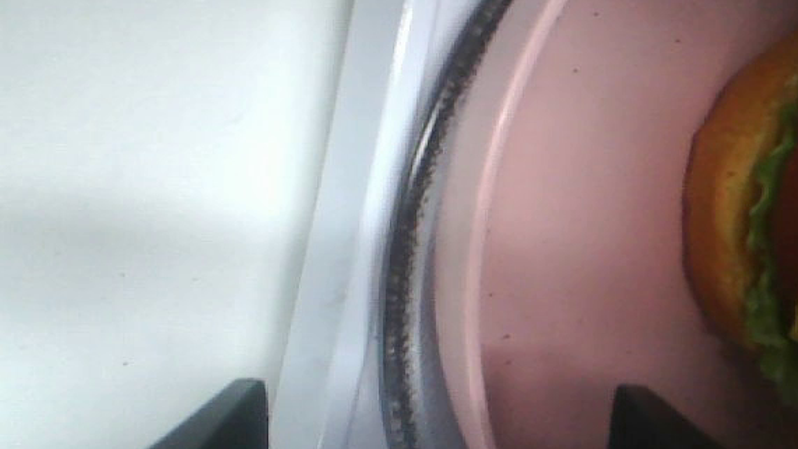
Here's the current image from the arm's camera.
Input: To hold on to the pink plate @ [563, 301] for as long as possible while panning, which way should the camera go, left or right?
Output: right
Input: If something struck the pink plate @ [563, 301] on its right as seen in the photo, would the pink plate @ [563, 301] move toward the edge or the middle of the frame?
Output: the middle
Input: If the burger @ [790, 172] is the target, is a rightward correction in the camera view the wrong move?
Output: no
